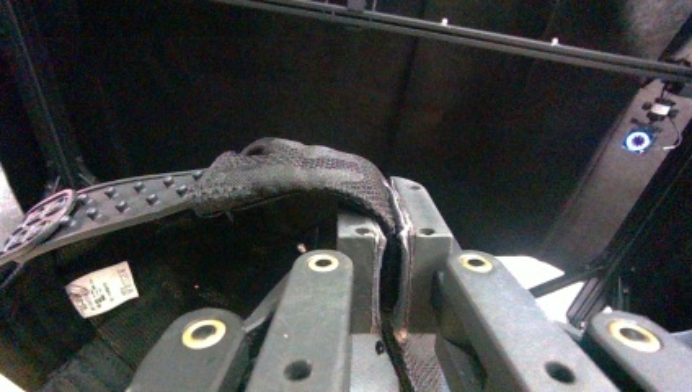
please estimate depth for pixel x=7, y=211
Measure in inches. 51.8 in
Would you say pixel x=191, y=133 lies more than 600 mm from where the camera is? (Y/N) Y
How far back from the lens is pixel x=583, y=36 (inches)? 40.1 in
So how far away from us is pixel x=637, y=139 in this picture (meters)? 1.118 m
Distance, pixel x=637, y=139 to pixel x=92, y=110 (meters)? 1.900 m
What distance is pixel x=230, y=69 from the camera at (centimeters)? 119.5 cm
